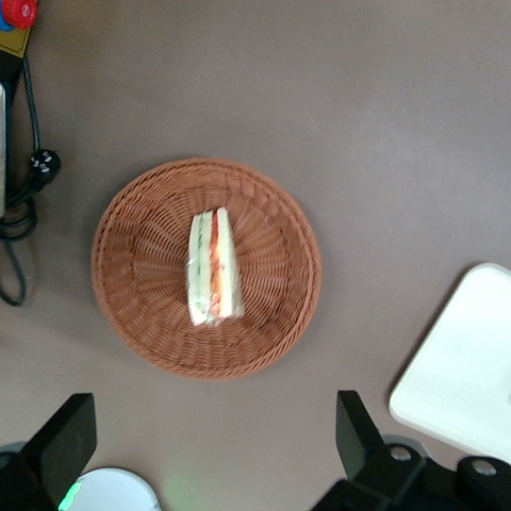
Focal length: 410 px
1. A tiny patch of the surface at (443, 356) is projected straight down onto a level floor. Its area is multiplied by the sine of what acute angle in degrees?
89
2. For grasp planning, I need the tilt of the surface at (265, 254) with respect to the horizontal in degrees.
2
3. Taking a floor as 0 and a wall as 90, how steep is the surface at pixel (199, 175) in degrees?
59
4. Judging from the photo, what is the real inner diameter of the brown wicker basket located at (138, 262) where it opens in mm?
273
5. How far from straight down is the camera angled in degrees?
14
